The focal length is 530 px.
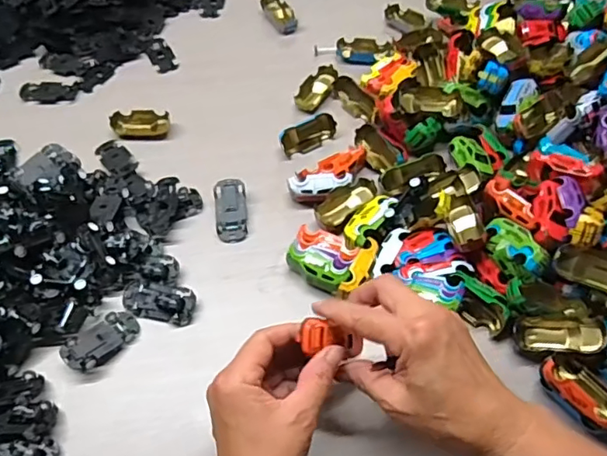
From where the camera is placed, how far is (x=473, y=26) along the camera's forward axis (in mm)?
636

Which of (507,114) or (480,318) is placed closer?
(480,318)

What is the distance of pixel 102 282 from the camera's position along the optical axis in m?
0.471

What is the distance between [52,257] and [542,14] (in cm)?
58.0

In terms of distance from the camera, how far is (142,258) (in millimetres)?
484

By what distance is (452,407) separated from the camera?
0.302 metres

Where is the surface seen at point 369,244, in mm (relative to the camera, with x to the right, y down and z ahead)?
(58, 17, 478)

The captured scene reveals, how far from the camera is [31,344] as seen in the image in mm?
442

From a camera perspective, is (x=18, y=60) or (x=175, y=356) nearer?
(x=175, y=356)

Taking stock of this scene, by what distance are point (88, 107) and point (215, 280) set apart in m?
0.282

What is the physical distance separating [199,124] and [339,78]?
16.6 centimetres

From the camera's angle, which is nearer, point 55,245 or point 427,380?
point 427,380

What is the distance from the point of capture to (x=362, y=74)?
0.618 meters

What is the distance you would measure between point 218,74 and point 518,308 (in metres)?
0.432

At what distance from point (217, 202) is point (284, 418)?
0.259 meters

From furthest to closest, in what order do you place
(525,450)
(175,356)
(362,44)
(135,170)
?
(362,44)
(135,170)
(175,356)
(525,450)

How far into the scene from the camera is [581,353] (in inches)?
16.18

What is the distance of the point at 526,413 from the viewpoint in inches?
12.31

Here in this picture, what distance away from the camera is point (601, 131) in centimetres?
54.1

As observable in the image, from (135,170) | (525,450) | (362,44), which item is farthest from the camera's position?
(362,44)

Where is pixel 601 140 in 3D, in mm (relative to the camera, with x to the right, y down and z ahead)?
(296, -84, 542)

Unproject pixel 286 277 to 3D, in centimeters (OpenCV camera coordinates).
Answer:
(-1.6, 4.7, 48.5)

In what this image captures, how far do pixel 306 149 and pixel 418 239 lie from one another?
0.582 feet
